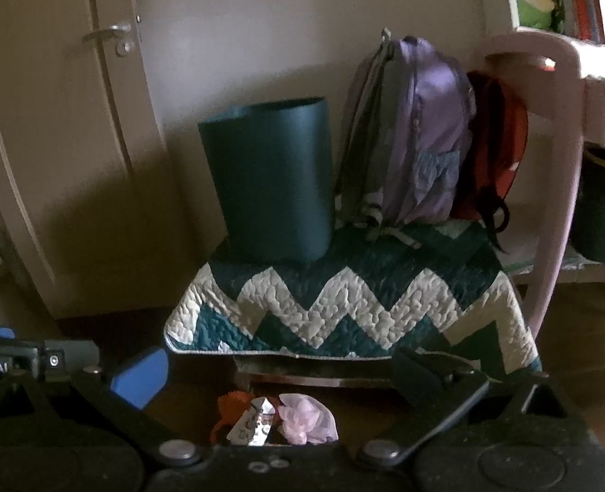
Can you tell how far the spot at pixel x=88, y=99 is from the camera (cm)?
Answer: 82.4 cm
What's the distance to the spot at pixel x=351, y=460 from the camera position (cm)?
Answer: 5.3 cm
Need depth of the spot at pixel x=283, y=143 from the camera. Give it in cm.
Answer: 52.5 cm
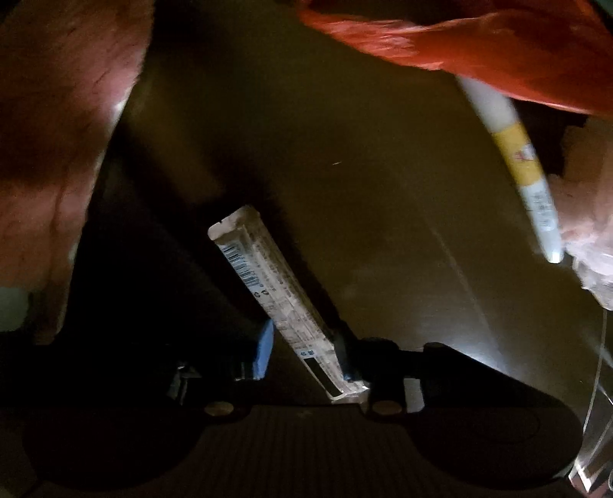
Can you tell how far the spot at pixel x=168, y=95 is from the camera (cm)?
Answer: 10.4 cm
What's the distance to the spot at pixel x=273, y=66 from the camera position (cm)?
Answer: 9.9 cm
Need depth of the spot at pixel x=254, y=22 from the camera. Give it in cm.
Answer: 9.1 cm
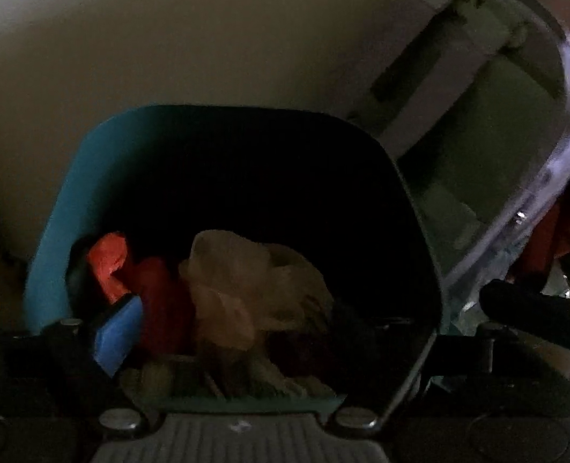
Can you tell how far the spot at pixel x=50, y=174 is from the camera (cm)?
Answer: 57.5 cm
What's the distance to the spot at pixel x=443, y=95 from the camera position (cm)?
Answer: 34.6 cm
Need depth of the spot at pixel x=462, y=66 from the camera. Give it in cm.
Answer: 32.8 cm
